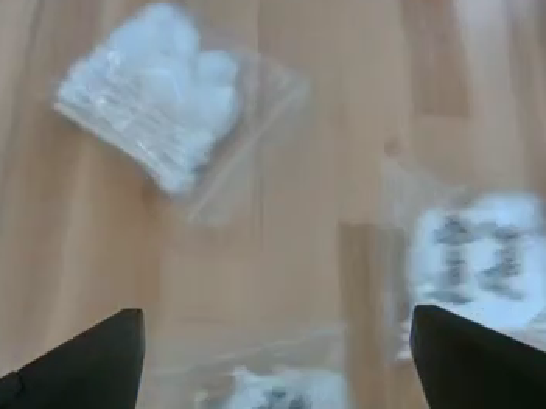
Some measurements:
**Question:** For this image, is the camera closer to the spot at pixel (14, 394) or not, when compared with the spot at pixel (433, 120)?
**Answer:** yes

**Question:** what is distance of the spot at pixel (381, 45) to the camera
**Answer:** 31.6cm

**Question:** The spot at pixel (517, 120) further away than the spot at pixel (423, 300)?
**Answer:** yes

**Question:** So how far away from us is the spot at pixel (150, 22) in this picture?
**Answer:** 25.4cm

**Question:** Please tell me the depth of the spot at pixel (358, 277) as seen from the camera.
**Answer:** 25.3cm

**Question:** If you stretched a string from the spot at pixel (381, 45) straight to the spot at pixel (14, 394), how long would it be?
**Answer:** 29.7cm

